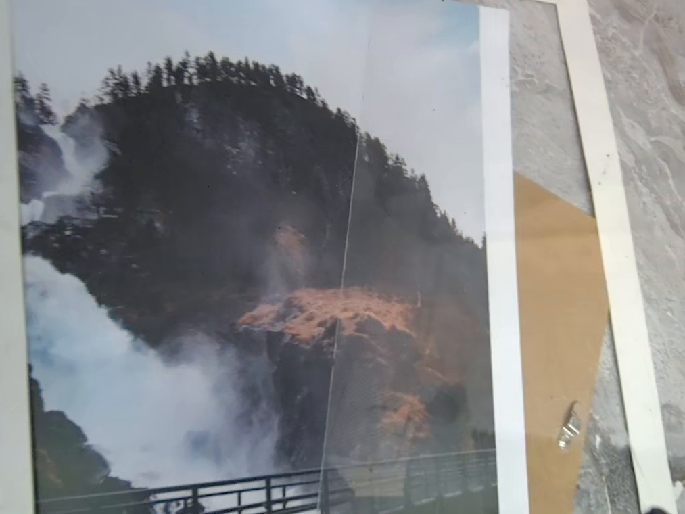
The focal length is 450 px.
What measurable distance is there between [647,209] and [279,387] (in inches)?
9.10

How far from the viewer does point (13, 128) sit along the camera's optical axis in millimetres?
185

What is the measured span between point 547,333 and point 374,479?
108 millimetres

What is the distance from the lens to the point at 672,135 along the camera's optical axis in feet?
0.872

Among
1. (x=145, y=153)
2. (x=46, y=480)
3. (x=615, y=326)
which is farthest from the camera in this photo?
(x=615, y=326)

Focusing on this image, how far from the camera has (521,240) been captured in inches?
8.75

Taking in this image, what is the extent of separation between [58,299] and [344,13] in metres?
0.163

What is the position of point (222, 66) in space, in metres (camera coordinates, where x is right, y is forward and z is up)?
(-0.047, 0.205, 0.073)

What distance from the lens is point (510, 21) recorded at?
0.249 meters

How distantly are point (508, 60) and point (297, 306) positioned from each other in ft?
0.555

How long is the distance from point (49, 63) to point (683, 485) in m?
0.352

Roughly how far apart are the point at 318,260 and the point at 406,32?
0.389 feet

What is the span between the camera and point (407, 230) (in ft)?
0.685

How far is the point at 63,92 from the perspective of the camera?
0.625 ft

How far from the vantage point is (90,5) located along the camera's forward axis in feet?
0.651

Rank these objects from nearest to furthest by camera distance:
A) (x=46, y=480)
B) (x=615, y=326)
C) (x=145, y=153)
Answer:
(x=46, y=480)
(x=145, y=153)
(x=615, y=326)

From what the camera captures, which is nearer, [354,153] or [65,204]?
[65,204]

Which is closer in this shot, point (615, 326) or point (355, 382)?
point (355, 382)

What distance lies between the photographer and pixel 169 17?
0.671 ft

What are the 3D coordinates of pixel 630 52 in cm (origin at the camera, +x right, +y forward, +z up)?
(18.5, 26.9, 12.3)

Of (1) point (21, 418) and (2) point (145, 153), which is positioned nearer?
(1) point (21, 418)

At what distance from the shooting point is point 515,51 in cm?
24.6

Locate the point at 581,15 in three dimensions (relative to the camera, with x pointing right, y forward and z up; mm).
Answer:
(147, 263, 138)
